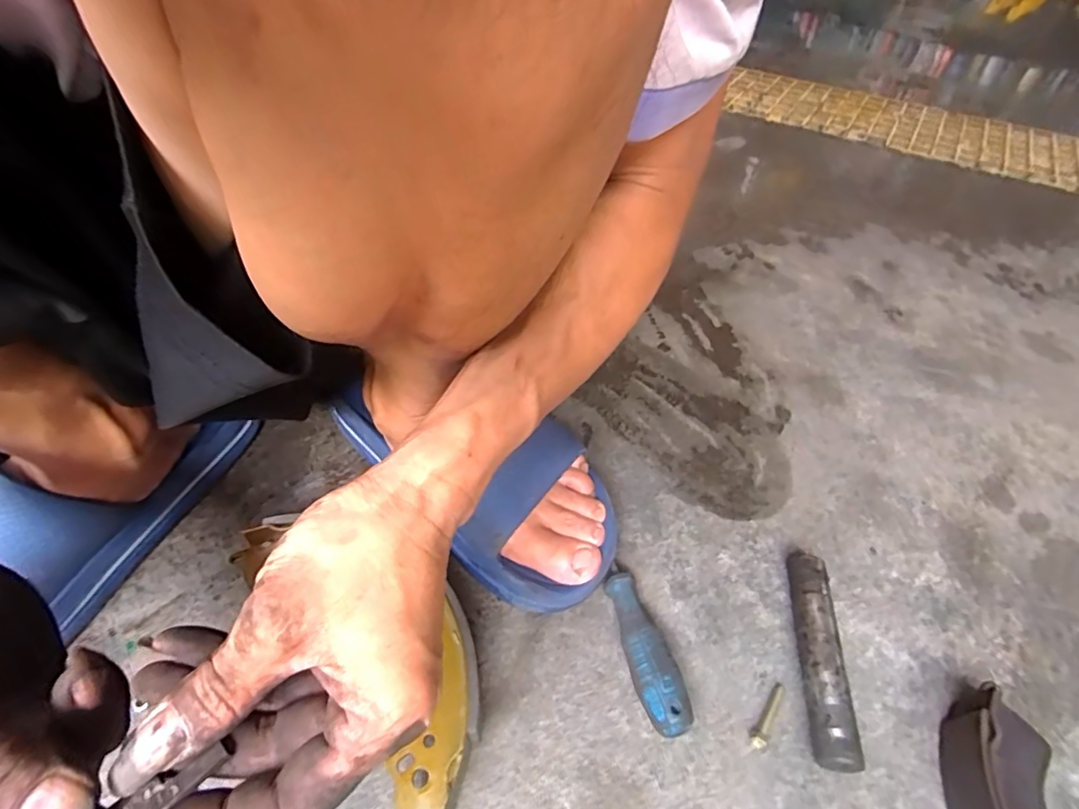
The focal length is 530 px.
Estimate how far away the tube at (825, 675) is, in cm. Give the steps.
Edge pixels: (797, 549), (841, 772)
True span ~ 14.6 cm
Span in the image = sqrt((841 - 797)**2 + (772 - 549)**2) = 227 px
Distance = focal length * true span / span in the image = 530 * 14.6 / 227 = 34.1 cm
